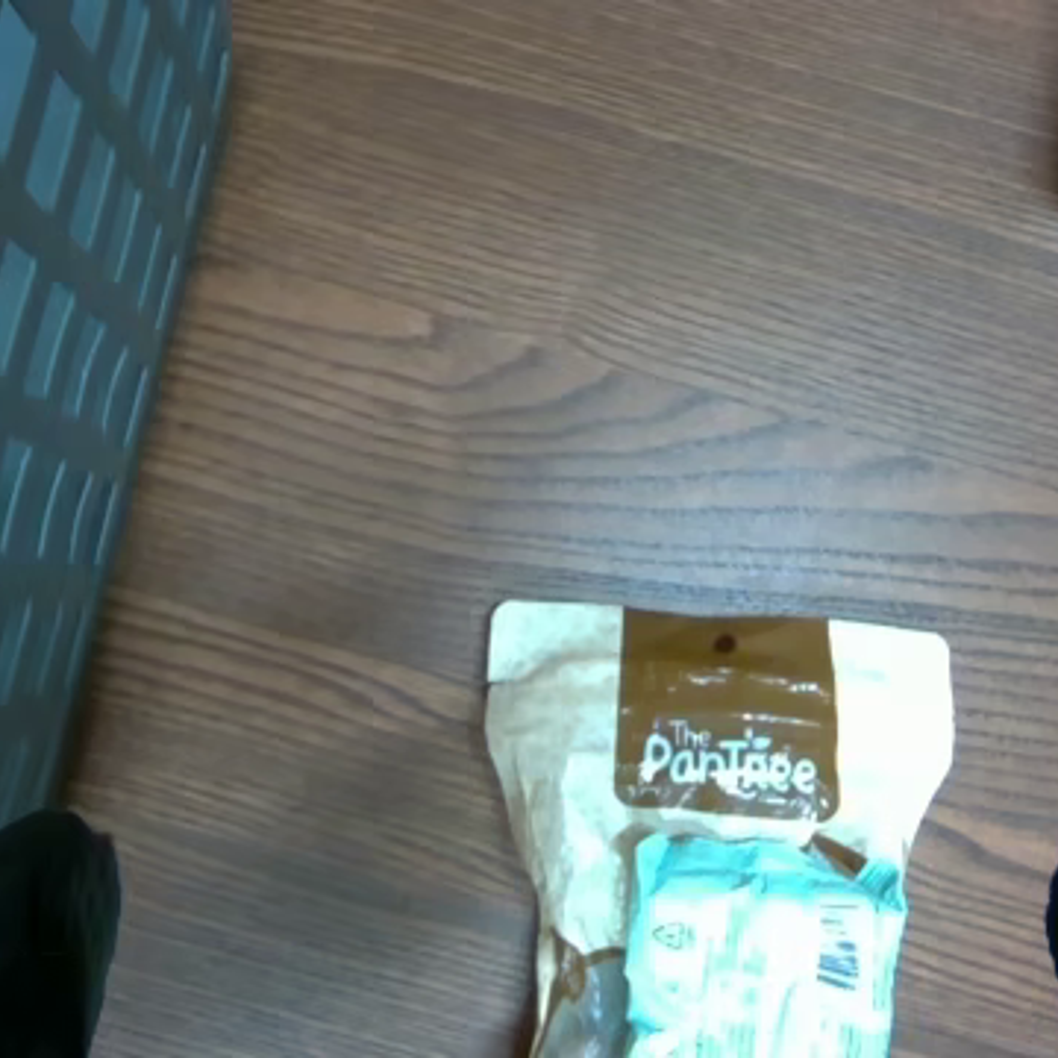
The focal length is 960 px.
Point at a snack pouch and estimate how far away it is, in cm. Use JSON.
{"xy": [721, 747], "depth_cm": 29.6}
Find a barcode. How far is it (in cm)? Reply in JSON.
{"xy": [839, 965], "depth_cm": 26.8}
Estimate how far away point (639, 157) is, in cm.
35.4
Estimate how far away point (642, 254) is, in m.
0.35
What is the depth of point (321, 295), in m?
0.34
